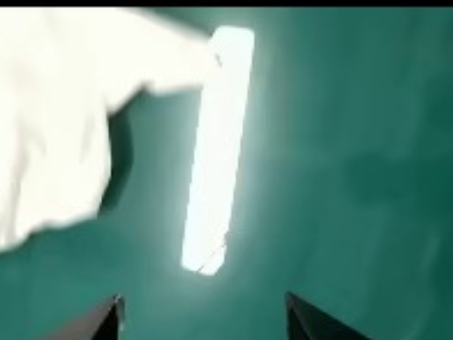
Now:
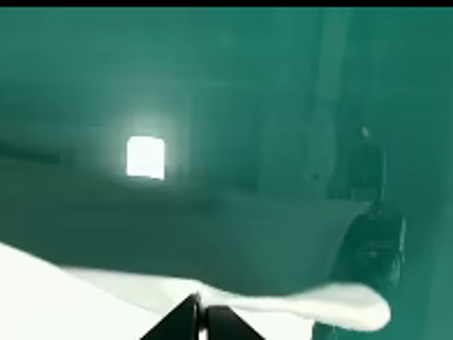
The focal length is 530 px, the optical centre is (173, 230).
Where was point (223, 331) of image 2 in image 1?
on the gripper
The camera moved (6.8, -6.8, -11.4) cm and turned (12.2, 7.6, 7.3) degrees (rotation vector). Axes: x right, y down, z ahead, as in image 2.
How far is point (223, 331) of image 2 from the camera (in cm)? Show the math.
Match in image 1: it moves with the camera, so can't triangulate
Depth ≈ 13.5 cm
